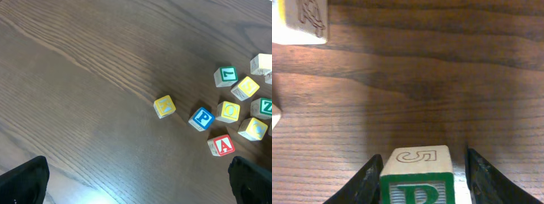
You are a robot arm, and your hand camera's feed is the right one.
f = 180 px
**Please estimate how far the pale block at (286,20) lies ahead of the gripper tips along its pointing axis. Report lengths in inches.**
0.3 inches

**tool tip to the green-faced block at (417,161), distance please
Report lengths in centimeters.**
1.4 centimeters

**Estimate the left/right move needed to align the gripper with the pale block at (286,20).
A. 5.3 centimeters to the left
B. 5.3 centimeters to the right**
A

